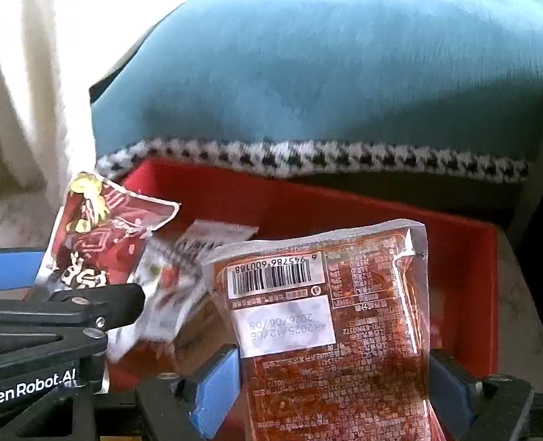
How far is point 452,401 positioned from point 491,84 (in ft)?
0.89

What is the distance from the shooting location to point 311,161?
31.2 centimetres

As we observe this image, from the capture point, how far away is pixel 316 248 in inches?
5.23

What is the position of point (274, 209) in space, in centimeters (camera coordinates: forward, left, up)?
(32.6, -0.2, 0.8)

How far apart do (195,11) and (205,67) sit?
6.0cm

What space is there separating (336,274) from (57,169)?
286 millimetres

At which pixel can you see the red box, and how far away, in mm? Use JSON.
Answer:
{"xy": [475, 294], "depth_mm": 281}

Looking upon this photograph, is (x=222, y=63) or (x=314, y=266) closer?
(x=314, y=266)

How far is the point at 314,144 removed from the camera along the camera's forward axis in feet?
1.00

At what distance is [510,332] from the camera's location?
0.30 m

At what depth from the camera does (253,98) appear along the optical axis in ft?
1.01

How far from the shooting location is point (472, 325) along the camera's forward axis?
0.884 ft

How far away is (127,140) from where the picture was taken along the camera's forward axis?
1.100ft

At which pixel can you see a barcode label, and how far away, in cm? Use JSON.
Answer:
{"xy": [275, 278], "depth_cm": 13.2}

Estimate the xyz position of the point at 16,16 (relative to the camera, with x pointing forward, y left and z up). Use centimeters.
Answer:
(25.3, 19.6, 15.3)

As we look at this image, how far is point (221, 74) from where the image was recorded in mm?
317

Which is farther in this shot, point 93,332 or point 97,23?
point 97,23

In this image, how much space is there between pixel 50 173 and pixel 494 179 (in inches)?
14.29

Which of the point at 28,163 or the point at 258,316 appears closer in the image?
the point at 258,316
